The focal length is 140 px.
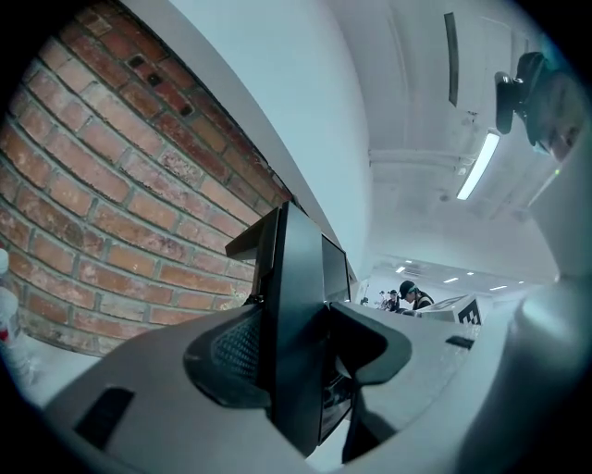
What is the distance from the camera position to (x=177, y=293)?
27.7cm

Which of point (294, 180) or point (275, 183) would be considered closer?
point (294, 180)

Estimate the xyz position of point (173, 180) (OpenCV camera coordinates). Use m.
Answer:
(-0.279, -0.126, 0.241)

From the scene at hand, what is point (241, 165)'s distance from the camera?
1.260 ft

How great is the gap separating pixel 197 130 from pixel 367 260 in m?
3.066

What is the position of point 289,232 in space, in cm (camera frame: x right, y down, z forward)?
(-0.5, -0.2, 9.8)

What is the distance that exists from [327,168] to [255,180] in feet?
1.054

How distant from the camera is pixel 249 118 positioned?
27.4cm

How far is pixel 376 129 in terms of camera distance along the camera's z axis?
1.427m

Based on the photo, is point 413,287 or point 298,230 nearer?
point 298,230

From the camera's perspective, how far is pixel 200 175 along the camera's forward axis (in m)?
0.292

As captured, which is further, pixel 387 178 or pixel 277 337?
pixel 387 178

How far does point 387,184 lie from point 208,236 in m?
2.725

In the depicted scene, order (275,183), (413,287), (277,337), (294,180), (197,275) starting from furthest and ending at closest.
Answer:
1. (413,287)
2. (275,183)
3. (294,180)
4. (197,275)
5. (277,337)

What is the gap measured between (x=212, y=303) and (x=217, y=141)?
18.31 inches

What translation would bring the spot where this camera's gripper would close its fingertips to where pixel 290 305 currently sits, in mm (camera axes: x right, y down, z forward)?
(-12, -10, -27)

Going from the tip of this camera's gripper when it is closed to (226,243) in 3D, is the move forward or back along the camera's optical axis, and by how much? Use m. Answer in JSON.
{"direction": "forward", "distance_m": 0.279}

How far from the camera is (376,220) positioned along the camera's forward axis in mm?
2801

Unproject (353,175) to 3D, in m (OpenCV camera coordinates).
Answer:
(0.427, -0.463, 0.979)

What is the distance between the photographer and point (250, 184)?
42.5 cm

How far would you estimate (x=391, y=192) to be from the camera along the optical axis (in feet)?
7.414

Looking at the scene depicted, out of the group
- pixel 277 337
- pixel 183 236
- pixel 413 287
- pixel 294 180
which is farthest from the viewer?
pixel 413 287

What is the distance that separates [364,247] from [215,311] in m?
2.308

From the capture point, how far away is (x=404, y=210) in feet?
8.339

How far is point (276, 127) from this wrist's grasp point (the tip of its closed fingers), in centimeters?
37.0

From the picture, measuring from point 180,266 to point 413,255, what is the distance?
10.671 ft

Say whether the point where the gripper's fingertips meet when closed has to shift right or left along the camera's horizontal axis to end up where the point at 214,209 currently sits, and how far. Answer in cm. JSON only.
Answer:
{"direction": "left", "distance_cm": 23.3}
